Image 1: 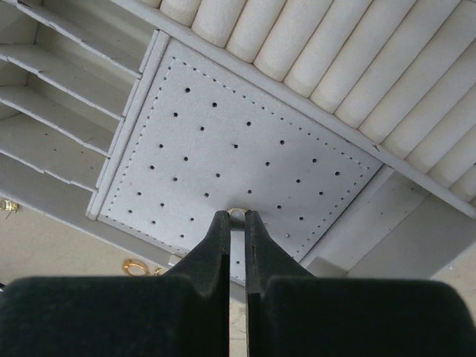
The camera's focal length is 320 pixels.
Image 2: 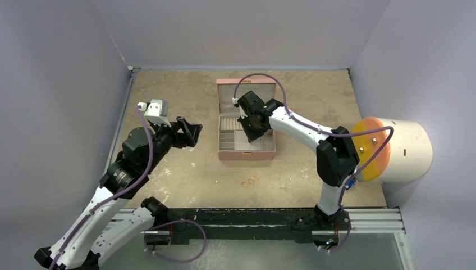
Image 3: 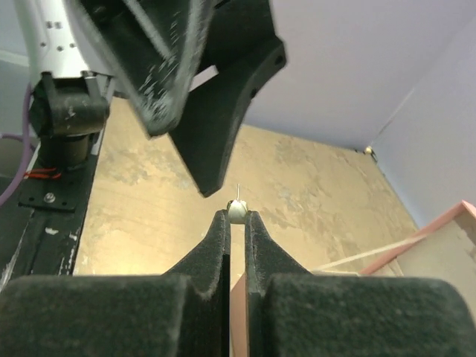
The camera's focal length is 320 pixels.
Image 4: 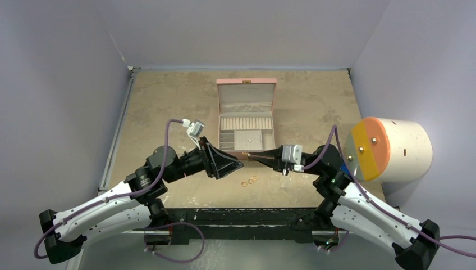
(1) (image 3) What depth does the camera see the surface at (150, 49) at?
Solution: Looks like 14.0 cm.
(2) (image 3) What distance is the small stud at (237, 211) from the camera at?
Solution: 13.9 cm.
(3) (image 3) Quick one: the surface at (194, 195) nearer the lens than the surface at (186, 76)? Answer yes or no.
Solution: no
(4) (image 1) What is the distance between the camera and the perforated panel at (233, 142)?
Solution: Close to 13.9 cm.
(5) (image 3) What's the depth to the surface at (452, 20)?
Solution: 74.6 cm.
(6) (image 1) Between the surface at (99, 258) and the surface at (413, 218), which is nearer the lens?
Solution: the surface at (413, 218)
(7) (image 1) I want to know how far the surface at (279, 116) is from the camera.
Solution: 13.3 cm.
